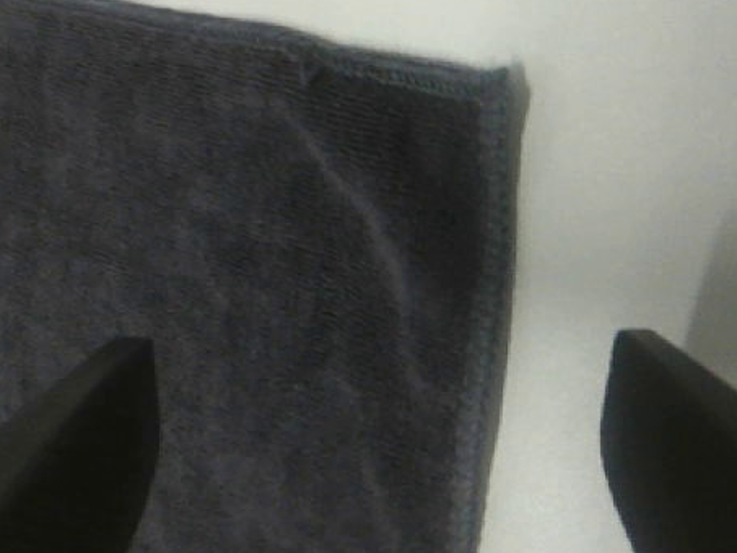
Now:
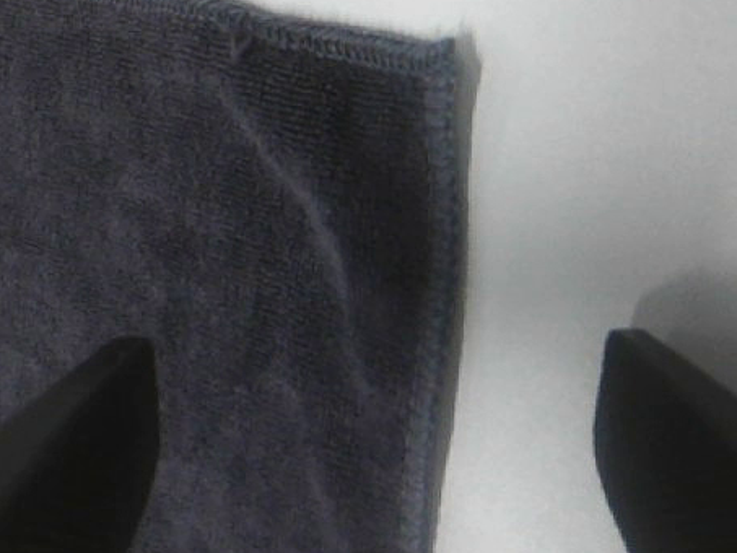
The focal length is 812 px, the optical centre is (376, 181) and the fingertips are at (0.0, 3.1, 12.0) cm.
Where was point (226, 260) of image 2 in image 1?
[288, 267]
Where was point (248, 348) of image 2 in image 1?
[306, 348]
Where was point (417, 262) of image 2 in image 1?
[469, 268]
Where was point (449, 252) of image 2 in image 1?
[499, 259]
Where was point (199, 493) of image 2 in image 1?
[256, 485]
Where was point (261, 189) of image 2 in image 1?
[323, 202]
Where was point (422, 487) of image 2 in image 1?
[471, 475]
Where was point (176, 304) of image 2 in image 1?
[239, 308]
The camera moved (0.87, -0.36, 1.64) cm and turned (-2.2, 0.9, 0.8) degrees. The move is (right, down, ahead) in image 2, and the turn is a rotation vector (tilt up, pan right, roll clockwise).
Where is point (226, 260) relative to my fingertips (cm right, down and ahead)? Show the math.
Match in image 1: (288, 267)
Lens distortion: small
Without the rotation = (288, 267) rotated by (2.2, -0.9, -0.8) degrees = (276, 237)
Shift in x = 276 − 226 = 50 px
Pixels from centre = 276 − 376 = -100 px
Depth = (focal length × move right − pixels from centre × move ahead) / shift = (812 × 0.87 − (-100) × 1.64) / 50 = (706.44 − (-164)) / 50 = 870.44 / 50 = 17.4 cm
Right of the camera = (x − centre x) × depth / focal length = (226 − 376) × 17.4 / 812 = -3.2 cm
Down from the camera = (y − centre y) × depth / focal length = (260 − 181) × 17.4 / 812 = 1.7 cm
Offset = (right, down, depth) − fingertips = (-3.2, 1.7, 17.4) − (0.0, 3.1, 12.0) = (-3.2, -1.4, 5.4) cm
If I closed now, would that point be between the fingertips? no
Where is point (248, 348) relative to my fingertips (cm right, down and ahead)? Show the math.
Match in image 1: (306, 348)
Lens distortion: small
Without the rotation = (306, 348) rotated by (2.2, -0.9, -0.8) degrees = (296, 317)
Shift in x = 296 − 248 = 48 px
Pixels from centre = 296 − 376 = -80 px
Depth = (focal length × move right − pixels from centre × move ahead) / shift = (812 × 0.87 − (-80) × 1.64) / 48 = (706.44 − (-131.2)) / 48 = 837.64 / 48 = 17.5 cm
Right of the camera = (x − centre x) × depth / focal length = (248 − 376) × 17.5 / 812 = -2.8 cm
Down from the camera = (y − centre y) × depth / focal length = (348 − 181) × 17.5 / 812 = 3.6 cm
Offset = (right, down, depth) − fingertips = (-2.8, 3.6, 17.5) − (0.0, 3.1, 12.0) = (-2.8, 0.5, 5.5) cm
If I closed now, would that point be between the fingertips? no
